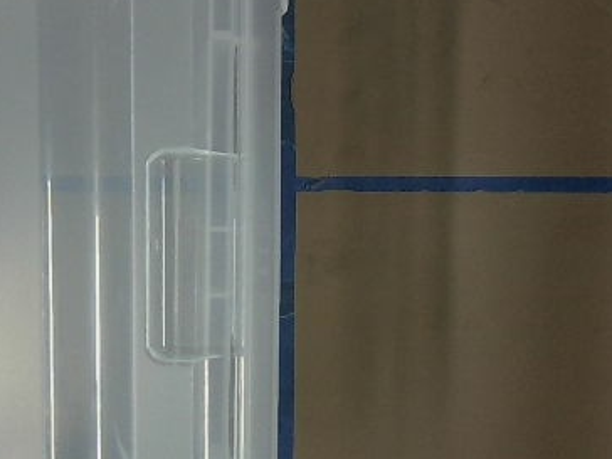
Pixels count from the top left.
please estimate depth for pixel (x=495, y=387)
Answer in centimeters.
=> From the lens, pixel (x=495, y=387) is about 51.0 centimetres away.
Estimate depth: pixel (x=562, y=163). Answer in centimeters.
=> Looking through the camera, pixel (x=562, y=163) is about 49.9 centimetres away.
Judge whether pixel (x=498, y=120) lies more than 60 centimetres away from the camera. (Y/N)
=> N
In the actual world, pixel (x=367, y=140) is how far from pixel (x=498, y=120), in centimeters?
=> Going straight from pixel (x=367, y=140) to pixel (x=498, y=120) covers 8.3 centimetres.
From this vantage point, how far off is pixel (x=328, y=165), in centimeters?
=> The camera is separated from pixel (x=328, y=165) by 49.2 centimetres.
